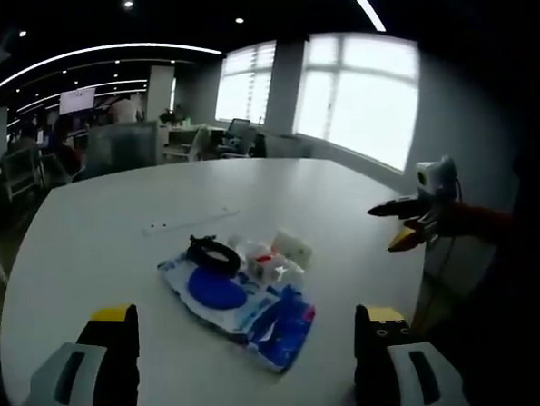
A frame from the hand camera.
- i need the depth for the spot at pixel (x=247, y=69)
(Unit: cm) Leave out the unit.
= 319.3
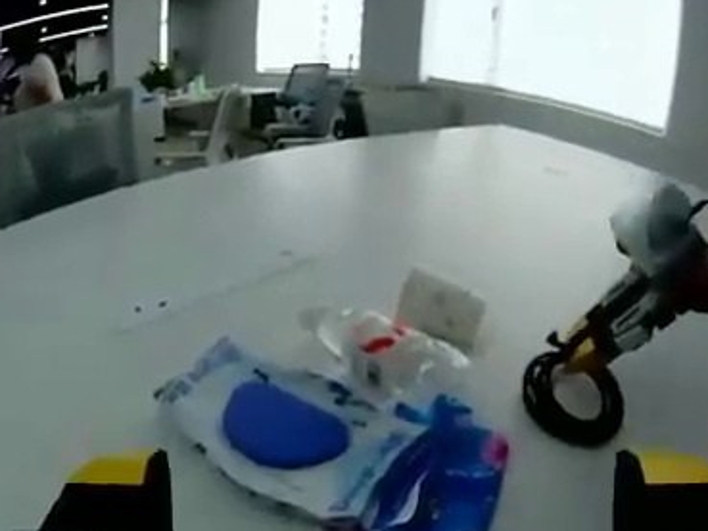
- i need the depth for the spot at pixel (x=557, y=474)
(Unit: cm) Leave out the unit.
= 25.6
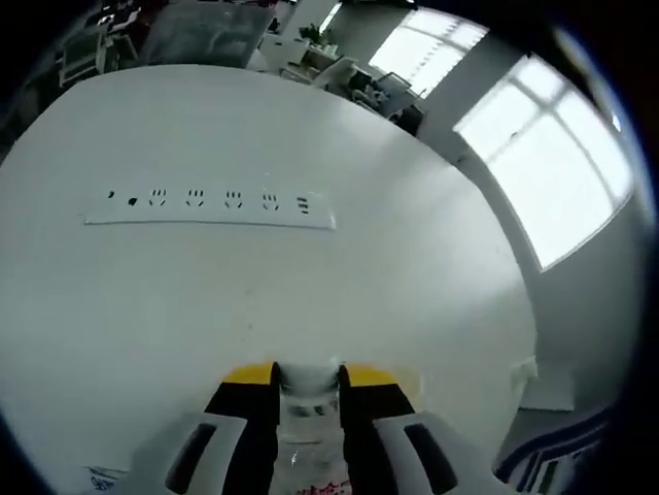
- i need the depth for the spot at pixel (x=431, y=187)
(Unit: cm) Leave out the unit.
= 43.5
